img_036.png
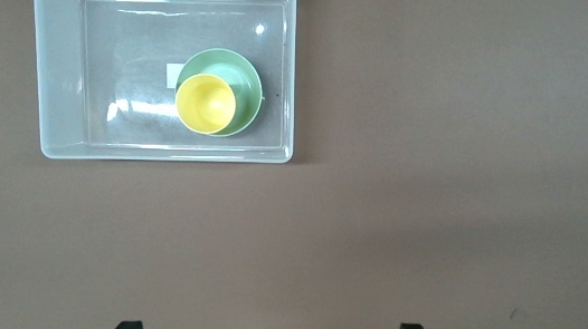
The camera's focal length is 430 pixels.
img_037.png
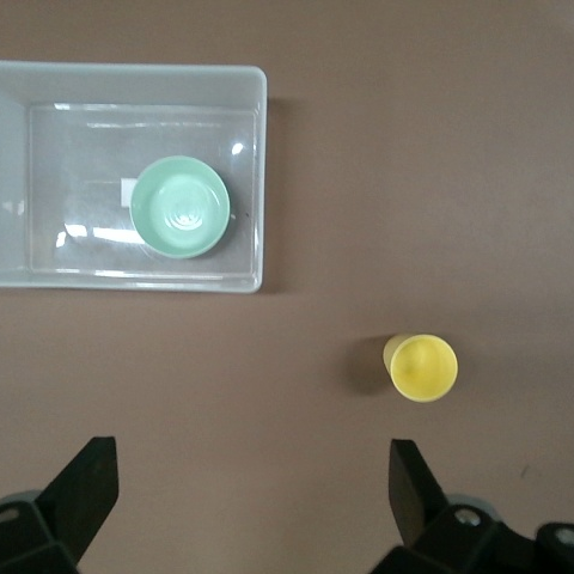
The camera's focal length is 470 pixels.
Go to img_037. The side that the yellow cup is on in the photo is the right.
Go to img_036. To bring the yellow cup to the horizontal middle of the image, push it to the right.
